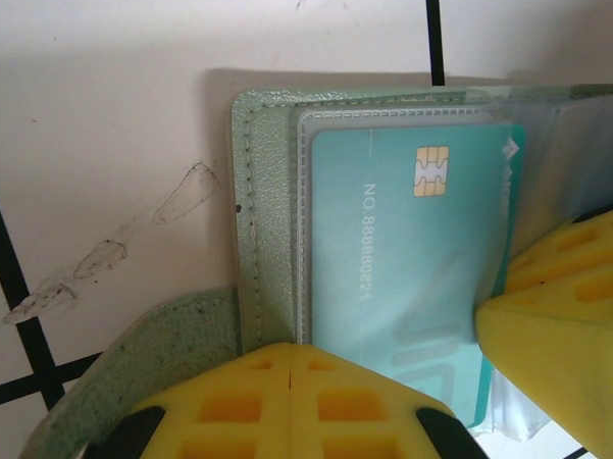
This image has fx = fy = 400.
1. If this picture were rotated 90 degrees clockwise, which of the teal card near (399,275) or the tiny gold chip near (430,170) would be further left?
the teal card
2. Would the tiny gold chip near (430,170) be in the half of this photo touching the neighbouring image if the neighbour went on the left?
no
